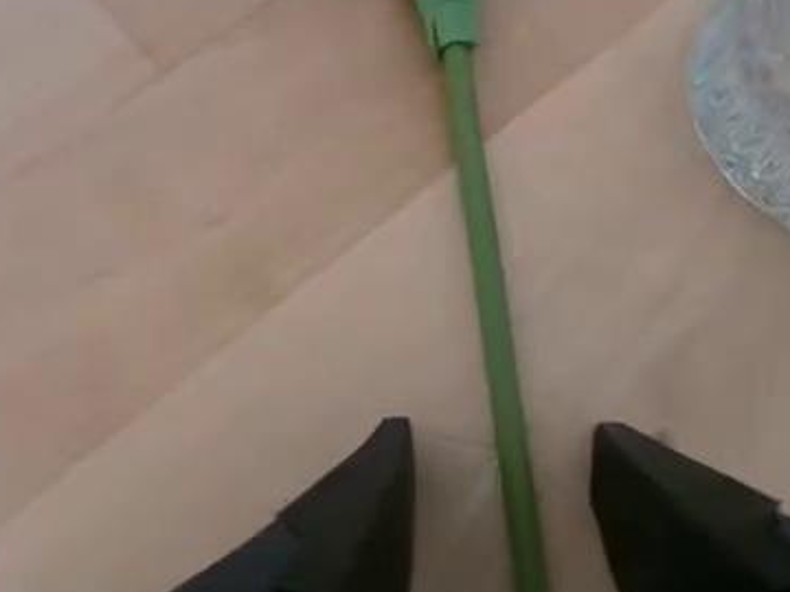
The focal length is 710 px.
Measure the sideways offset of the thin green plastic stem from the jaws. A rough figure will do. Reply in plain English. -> It's 5mm left.
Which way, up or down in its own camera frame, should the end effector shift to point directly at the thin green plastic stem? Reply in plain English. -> Go up.
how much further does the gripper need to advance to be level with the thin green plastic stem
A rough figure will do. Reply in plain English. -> Approximately 19mm.
